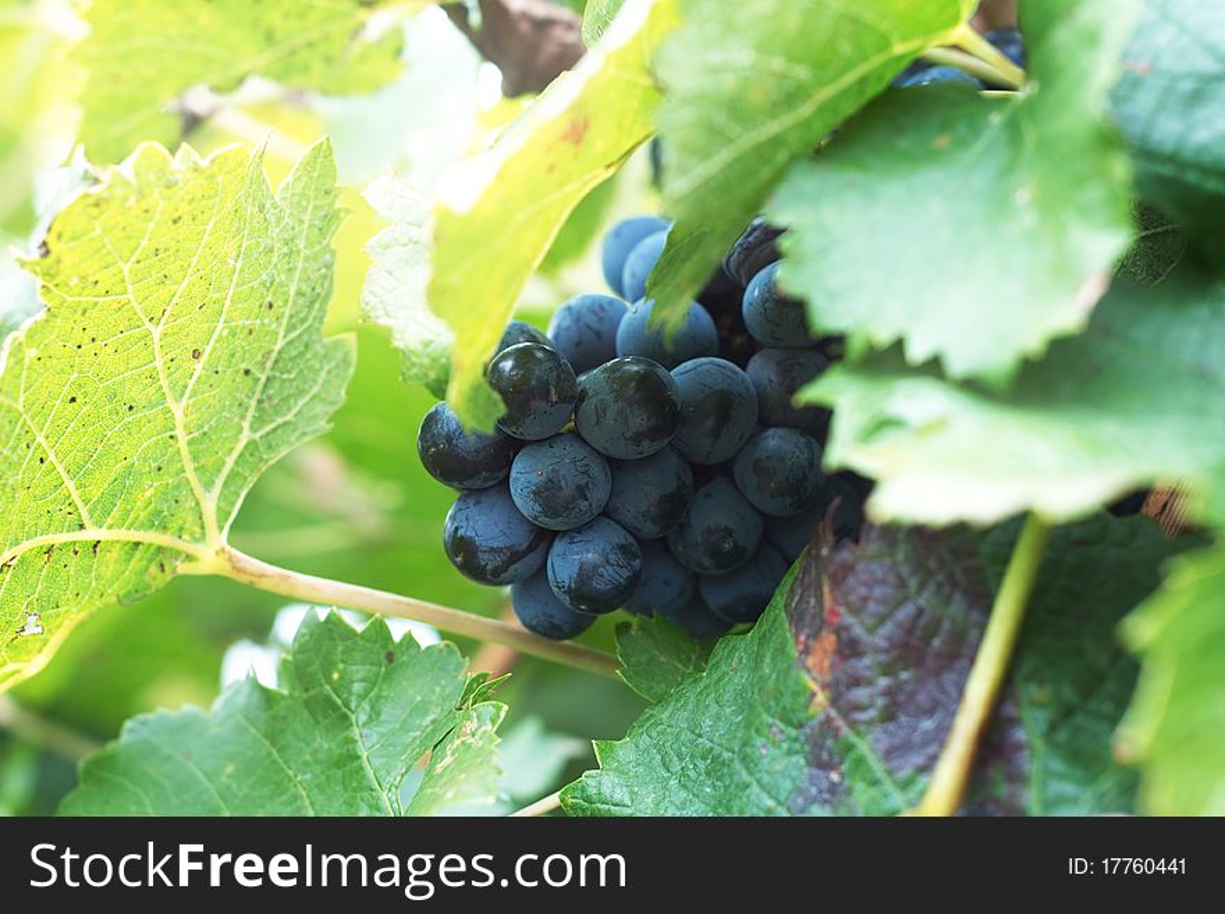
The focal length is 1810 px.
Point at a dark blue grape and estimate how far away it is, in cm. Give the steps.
Pixel: (628, 408)
Opposite edges: (575, 420), (680, 395)
Size in pixels = sqrt((680 - 575)^2 + (420 - 395)^2) = 108 px
Actual size ≈ 1.4 cm
Depth = focal length * actual size / size in pixels = 1810 * 1.4 / 108 = 23.5 cm
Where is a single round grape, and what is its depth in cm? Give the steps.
Pixel: (713, 409)
Opposite edges: (713, 462), (714, 359)
Size in pixels = sqrt((714 - 713)^2 + (462 - 359)^2) = 103 px
Actual size ≈ 1.4 cm
Depth = focal length * actual size / size in pixels = 1810 * 1.4 / 103 = 24.6 cm
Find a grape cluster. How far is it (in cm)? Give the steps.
Pixel: (647, 450)
Opposite edges: (476, 579), (806, 329)
Size in pixels = sqrt((806 - 476)^2 + (579 - 329)^2) = 414 px
Actual size ≈ 5.7 cm
Depth = focal length * actual size / size in pixels = 1810 * 5.7 / 414 = 24.9 cm
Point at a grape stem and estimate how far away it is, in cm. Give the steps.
Pixel: (401, 608)
Opposite edges: (184, 566), (618, 667)
Size in pixels = sqrt((618 - 184)^2 + (667 - 566)^2) = 446 px
Actual size ≈ 6.8 cm
Depth = focal length * actual size / size in pixels = 1810 * 6.8 / 446 = 27.6 cm
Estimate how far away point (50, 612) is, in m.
0.259
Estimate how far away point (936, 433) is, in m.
0.185
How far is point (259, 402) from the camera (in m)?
0.268
